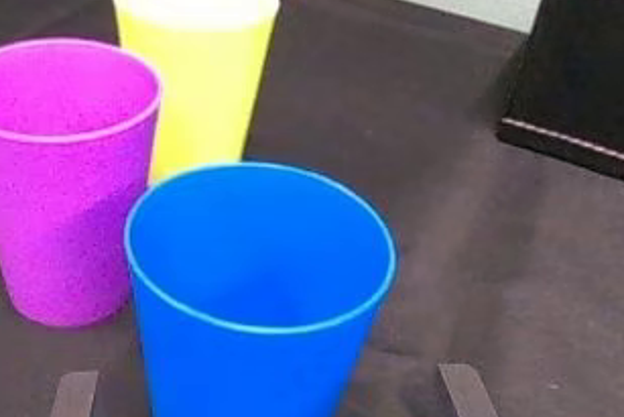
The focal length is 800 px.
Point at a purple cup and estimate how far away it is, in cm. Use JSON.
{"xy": [57, 182], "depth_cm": 22.9}
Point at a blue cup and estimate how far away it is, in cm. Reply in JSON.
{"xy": [261, 332], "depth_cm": 16.1}
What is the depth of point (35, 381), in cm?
25.3
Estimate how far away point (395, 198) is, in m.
0.350
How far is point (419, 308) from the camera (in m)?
0.293
